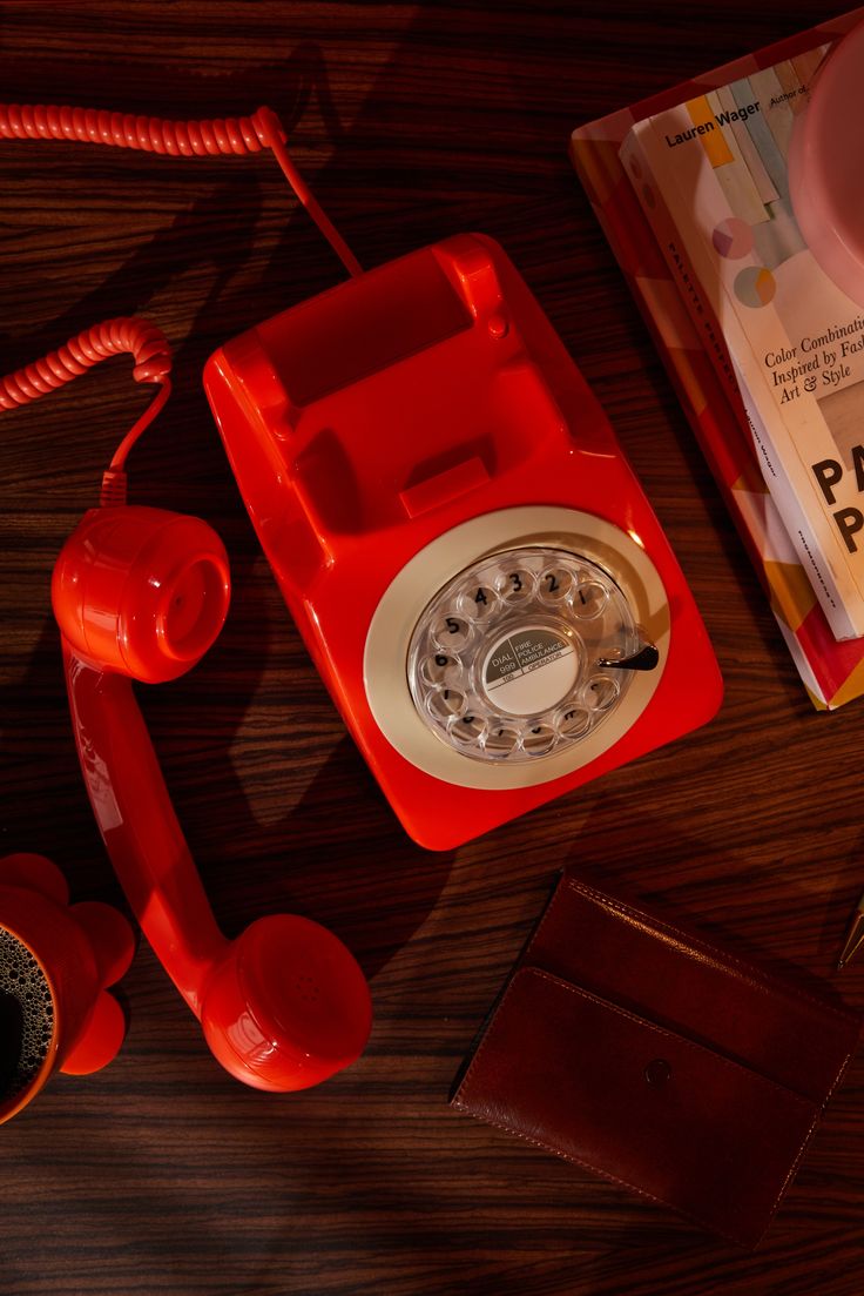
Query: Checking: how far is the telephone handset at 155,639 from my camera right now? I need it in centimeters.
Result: 50.5 cm
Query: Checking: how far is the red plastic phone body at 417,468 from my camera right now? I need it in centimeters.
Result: 50.1 cm
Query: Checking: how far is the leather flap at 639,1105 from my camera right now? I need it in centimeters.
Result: 57.3 cm
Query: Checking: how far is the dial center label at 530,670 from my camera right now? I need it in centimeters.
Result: 52.4 cm
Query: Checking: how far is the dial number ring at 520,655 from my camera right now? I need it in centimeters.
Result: 52.4 cm
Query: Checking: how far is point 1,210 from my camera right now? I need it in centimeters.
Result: 56.5 cm
